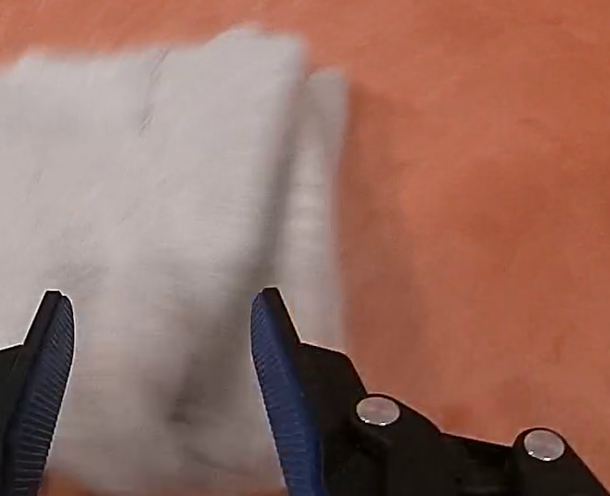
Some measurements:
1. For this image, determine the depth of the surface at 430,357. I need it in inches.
The surface at 430,357 sits about 9.7 in away.
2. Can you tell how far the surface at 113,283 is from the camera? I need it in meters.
That's 0.213 m.
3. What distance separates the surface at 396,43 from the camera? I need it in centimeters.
Its depth is about 34.2 cm.
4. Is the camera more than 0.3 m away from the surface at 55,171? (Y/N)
N
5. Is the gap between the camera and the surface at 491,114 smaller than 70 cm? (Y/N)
Y
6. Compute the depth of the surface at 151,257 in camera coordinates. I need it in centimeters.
I'd estimate 21.7 cm.
